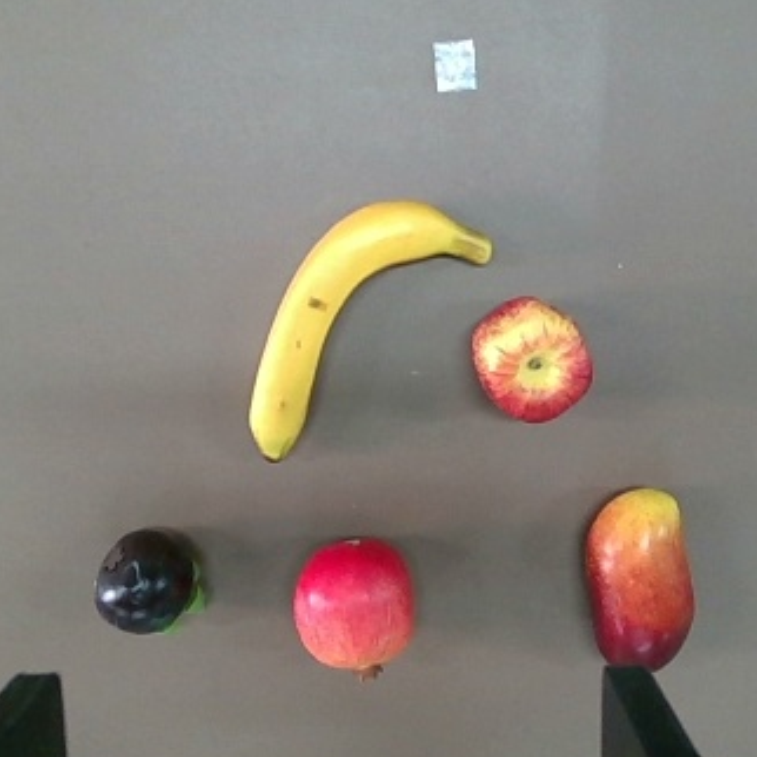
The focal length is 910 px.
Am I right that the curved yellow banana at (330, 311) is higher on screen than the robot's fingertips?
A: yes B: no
A
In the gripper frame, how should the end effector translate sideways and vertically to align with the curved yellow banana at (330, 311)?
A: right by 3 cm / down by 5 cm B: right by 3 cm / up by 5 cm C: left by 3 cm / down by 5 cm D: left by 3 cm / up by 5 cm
D
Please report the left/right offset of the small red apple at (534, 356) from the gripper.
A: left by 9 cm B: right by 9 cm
B
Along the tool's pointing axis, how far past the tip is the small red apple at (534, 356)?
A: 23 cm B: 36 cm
B
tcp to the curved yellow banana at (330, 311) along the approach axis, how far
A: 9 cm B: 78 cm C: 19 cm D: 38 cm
D
